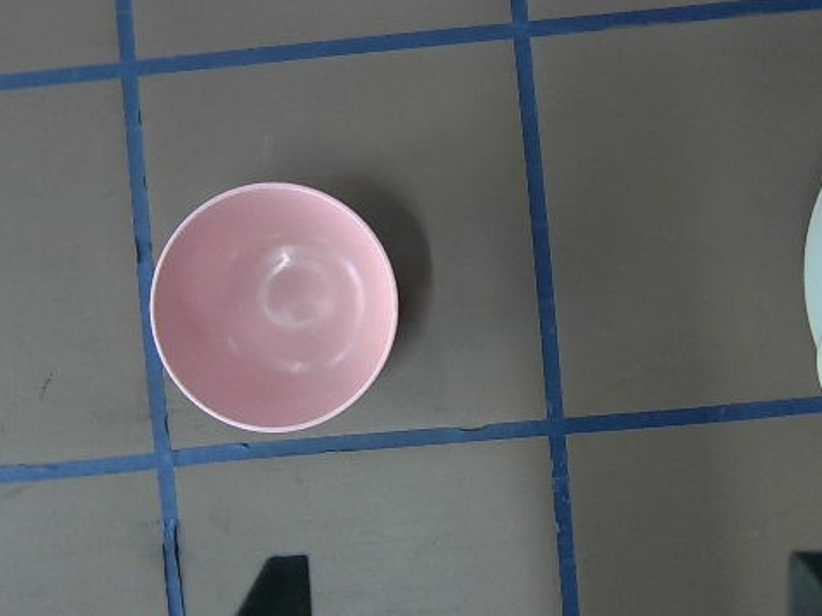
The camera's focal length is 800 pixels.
### How far is the pink bowl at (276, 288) beyond where the jaws currently end, along the gripper axis?
[A] 21.6 cm
[B] 32.4 cm
[B]

### right of the claw: the pink bowl?
[A] Yes
[B] No
[B]

### From the wrist camera's point of view, how high or low is the pink bowl relative to the gripper's aim?
[A] down by 2.2 cm
[B] up by 2.2 cm
[B]

